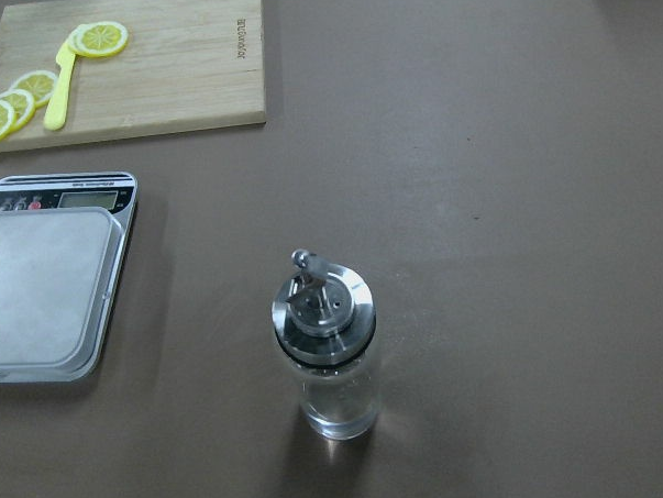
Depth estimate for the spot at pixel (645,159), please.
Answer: 484 millimetres
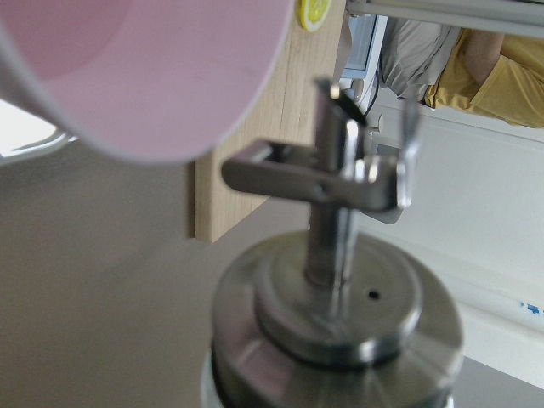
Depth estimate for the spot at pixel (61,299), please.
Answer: 218 millimetres
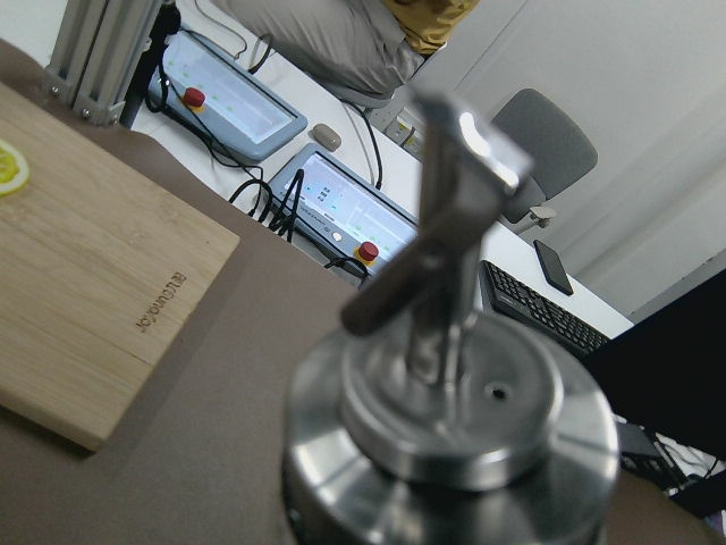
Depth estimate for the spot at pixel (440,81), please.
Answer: 2281 millimetres
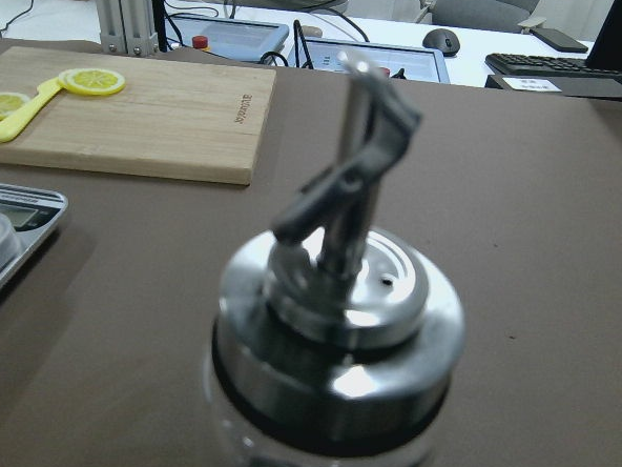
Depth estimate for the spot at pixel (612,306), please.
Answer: 344 millimetres
